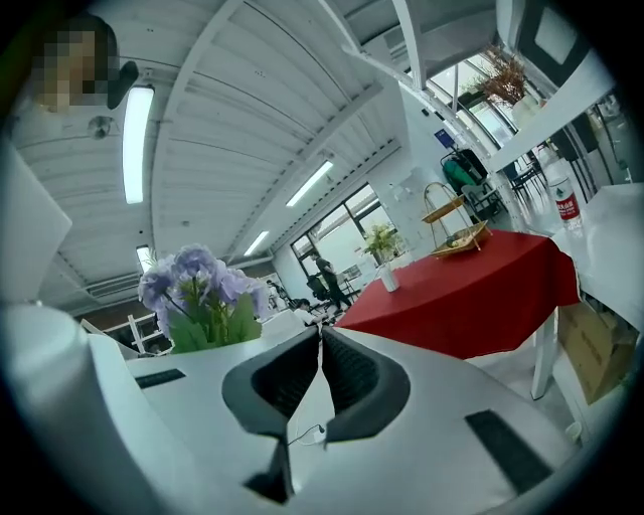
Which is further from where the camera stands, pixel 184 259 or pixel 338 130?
pixel 338 130

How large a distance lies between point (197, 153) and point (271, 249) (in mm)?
4034

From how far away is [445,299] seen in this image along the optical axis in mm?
351

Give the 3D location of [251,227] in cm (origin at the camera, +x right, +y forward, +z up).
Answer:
(-166.9, 332.1, 61.3)

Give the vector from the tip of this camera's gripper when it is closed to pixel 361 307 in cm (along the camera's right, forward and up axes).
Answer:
(19.3, 57.7, -20.0)

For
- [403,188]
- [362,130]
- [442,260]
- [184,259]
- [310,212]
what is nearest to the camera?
[184,259]

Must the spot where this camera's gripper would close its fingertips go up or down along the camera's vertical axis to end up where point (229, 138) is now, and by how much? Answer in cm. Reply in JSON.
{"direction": "up", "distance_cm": 148.3}

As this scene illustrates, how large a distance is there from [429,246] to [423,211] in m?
0.78

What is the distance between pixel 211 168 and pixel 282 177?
3.987ft

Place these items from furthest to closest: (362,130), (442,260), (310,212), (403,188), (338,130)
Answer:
1. (310,212)
2. (403,188)
3. (362,130)
4. (338,130)
5. (442,260)

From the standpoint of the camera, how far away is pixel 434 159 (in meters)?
2.59

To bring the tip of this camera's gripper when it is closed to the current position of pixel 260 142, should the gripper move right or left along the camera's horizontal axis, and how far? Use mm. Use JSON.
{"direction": "left", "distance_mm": 848}

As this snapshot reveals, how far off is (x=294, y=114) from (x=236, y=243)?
132.05 inches

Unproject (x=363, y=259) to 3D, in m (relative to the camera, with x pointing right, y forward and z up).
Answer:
(1.138, 4.093, -0.138)

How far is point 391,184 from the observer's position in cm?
309.0

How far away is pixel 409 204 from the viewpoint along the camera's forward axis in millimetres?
2994

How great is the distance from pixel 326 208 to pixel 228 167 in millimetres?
2936

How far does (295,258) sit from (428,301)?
455.9 cm

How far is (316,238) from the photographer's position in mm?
4692

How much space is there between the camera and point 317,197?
4034 millimetres

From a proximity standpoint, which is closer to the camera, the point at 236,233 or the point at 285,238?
the point at 236,233

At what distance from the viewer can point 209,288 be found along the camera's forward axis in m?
0.14

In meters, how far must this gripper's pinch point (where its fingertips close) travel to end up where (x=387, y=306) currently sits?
0.51

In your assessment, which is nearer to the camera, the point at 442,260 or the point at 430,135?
the point at 442,260

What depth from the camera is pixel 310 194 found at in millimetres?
3697

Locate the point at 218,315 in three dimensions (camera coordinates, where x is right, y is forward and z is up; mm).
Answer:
(-113, 139, -67)

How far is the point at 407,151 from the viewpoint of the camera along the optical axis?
116.35 inches
